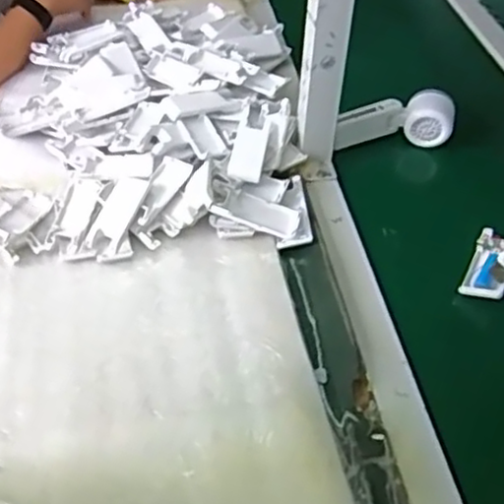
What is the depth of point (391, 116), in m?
0.854
